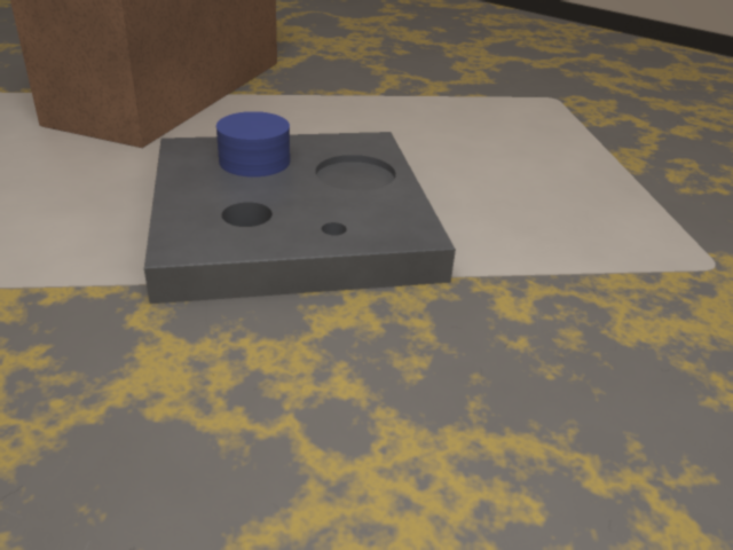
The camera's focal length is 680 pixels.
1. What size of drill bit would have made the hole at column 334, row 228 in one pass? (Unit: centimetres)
1.4
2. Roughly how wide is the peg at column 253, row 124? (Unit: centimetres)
4.4
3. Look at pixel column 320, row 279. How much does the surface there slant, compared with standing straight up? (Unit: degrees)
0
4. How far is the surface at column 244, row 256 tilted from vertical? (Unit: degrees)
88
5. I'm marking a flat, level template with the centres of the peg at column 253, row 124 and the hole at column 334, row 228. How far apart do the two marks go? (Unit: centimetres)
9.4
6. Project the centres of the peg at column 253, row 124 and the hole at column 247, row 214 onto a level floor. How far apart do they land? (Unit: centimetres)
6.7
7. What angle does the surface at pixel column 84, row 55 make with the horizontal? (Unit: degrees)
90
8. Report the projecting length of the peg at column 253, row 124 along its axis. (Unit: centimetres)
2.4
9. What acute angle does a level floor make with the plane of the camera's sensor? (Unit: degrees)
56
